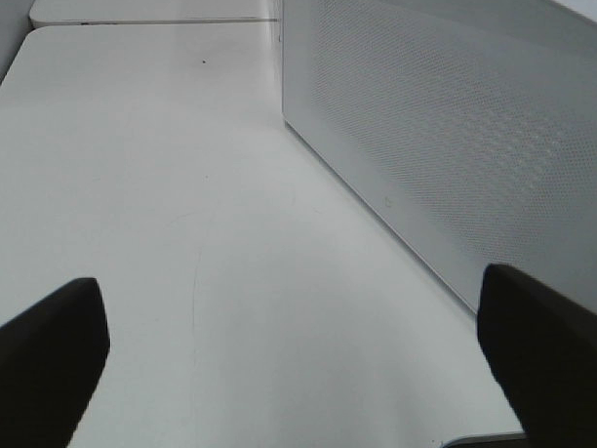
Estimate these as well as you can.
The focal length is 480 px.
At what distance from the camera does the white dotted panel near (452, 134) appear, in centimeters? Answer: The white dotted panel near (452, 134) sits about 33 cm away.
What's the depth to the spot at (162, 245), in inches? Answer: 18 in.
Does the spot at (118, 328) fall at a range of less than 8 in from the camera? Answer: no
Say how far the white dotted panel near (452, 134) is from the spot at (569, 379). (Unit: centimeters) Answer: Looks like 27 cm.
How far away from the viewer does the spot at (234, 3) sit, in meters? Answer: I'd say 0.73 m.
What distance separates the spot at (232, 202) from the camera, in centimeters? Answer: 48 cm, roughly.
